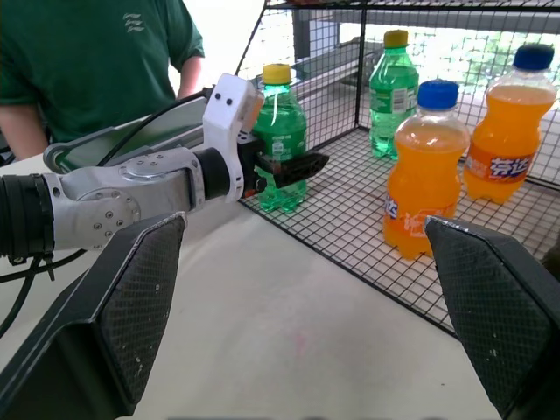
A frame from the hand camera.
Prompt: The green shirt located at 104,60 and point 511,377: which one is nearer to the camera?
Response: point 511,377

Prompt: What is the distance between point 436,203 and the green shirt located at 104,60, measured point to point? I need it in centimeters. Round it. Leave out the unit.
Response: 81

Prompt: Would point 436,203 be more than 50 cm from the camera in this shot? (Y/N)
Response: N

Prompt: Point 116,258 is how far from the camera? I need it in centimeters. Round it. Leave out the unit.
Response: 7

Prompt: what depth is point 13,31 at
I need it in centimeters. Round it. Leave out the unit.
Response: 70

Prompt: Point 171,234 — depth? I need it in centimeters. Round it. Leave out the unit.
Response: 9

